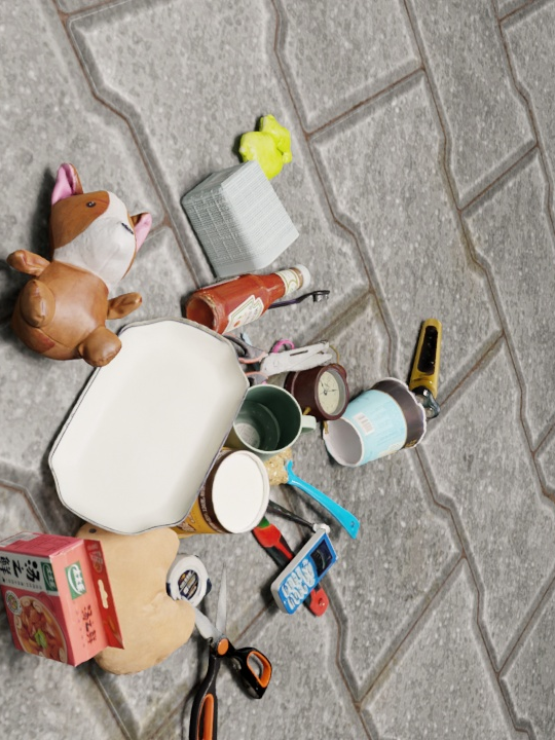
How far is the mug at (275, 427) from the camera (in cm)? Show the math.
Edge pixels: (242, 401), (313, 429)
True size ≈ 9.0 cm
Size in pixels = √((313 − 242)² + (429 − 401)²) = 76 px
Focal length ≈ 940 px
Distance = focal length × true size / size in pixels = 940 × 9.0 / 76 = 111.3 cm
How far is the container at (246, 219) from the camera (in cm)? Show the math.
Edge pixels: (217, 171), (263, 269)
True size ≈ 13.2 cm
Size in pixels = √((263 − 217)² + (269 − 171)²) = 108 px
Distance = focal length × true size / size in pixels = 940 × 13.2 / 108 = 114.9 cm
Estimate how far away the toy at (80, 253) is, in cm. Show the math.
Edge pixels: (123, 201), (35, 352)
True size ≈ 17.9 cm
Size in pixels = √((123 − 35)² + (352 − 201)²) = 175 px
Distance = focal length × true size / size in pixels = 940 × 17.9 / 175 = 96.1 cm
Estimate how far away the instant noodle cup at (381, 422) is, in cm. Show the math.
Edge pixels: (323, 441), (423, 404)
True size ≈ 15.0 cm
Size in pixels = √((423 − 323)² + (441 − 404)²) = 107 px
Distance = focal length × true size / size in pixels = 940 × 15.0 / 107 = 131.8 cm
